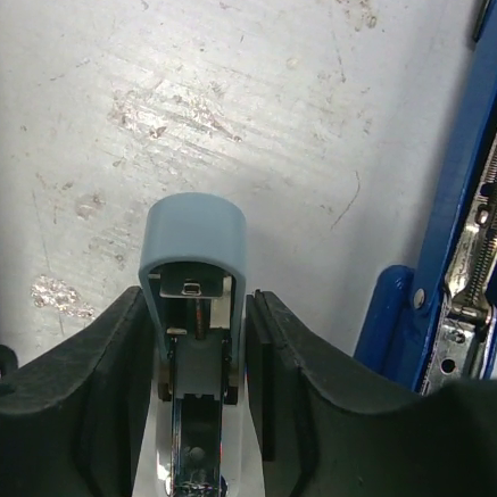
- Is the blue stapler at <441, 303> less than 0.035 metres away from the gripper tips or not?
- No
